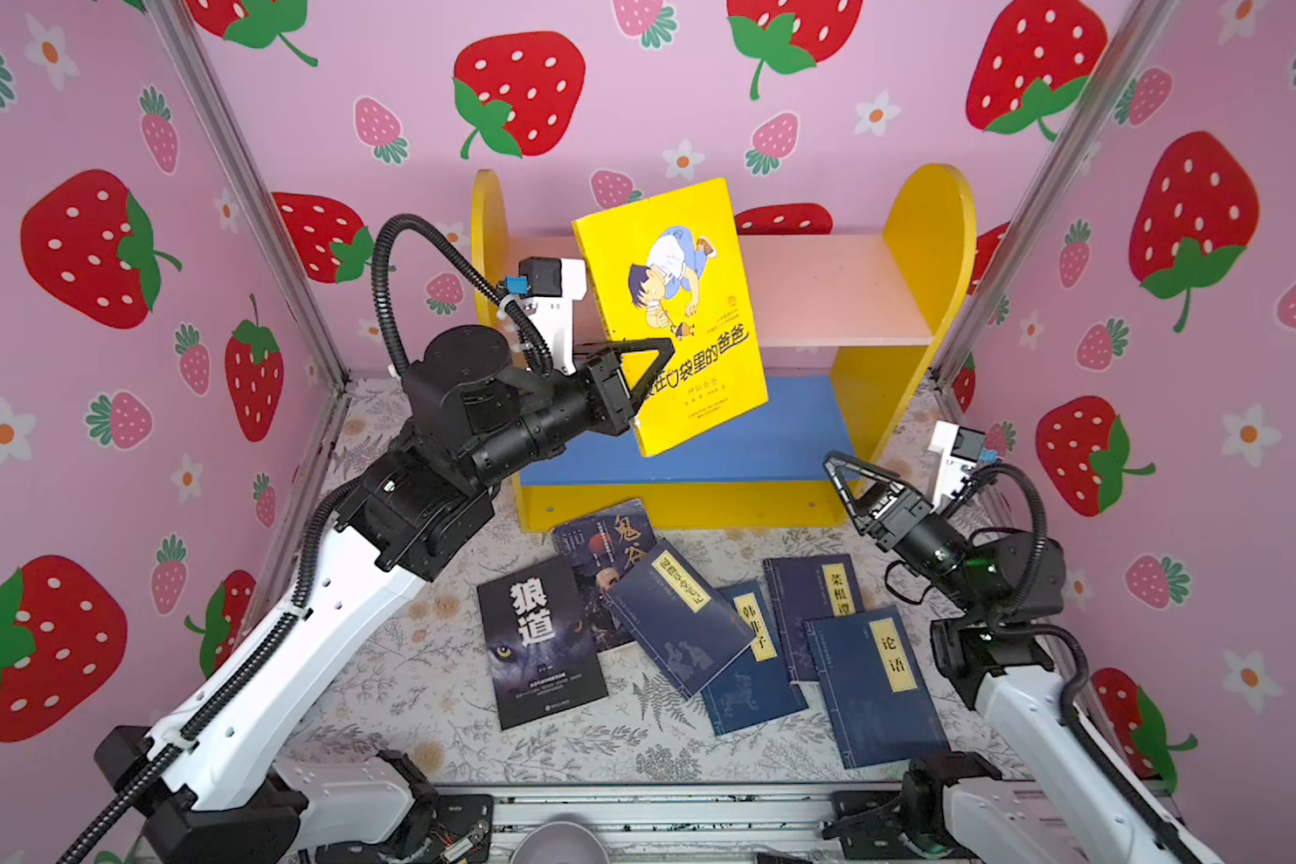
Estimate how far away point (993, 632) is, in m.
0.60
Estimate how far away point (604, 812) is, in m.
0.79
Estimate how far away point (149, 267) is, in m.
0.78
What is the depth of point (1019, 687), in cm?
54.8
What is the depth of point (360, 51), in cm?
84.5
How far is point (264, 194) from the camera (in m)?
0.98
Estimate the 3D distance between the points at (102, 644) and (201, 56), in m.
0.73
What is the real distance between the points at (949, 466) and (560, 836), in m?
0.57
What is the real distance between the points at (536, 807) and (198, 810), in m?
0.50
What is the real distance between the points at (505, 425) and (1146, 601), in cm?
86.1
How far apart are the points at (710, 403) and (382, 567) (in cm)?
32.1
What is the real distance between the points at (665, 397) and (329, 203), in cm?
74.1
